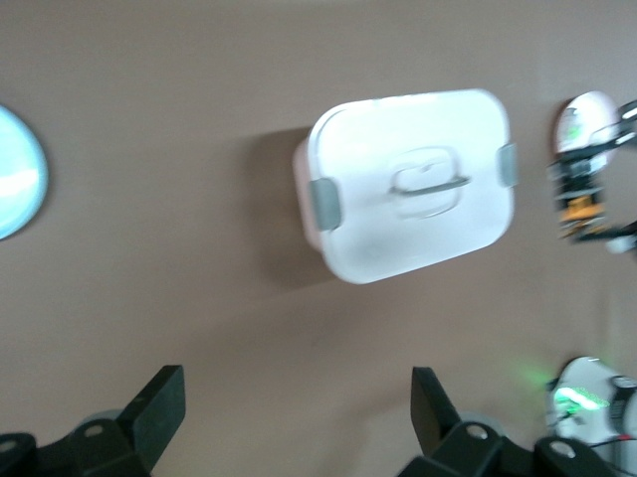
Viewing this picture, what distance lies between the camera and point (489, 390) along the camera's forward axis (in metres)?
0.860

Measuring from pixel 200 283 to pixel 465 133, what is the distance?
1.484 feet

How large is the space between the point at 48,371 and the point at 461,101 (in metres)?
0.688

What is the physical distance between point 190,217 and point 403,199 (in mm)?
311

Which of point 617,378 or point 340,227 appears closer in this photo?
point 340,227

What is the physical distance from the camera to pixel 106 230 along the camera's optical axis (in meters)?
0.532

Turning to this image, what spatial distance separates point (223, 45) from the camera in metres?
0.561

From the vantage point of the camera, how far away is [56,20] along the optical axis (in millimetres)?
483

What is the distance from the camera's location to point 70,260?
0.519 m

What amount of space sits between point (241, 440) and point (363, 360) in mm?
254

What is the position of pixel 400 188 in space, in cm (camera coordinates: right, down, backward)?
(10.7, -7.4, -52.5)

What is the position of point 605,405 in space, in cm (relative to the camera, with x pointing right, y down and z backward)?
(63.9, 36.8, -86.1)

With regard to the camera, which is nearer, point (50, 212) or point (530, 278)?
point (50, 212)

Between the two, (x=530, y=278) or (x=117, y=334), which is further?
(x=530, y=278)

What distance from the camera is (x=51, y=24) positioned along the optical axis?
1.579 feet

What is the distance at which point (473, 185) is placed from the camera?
0.574m

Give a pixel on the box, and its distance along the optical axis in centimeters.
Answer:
(409, 184), 53.0 centimeters

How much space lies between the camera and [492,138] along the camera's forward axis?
1.887 ft
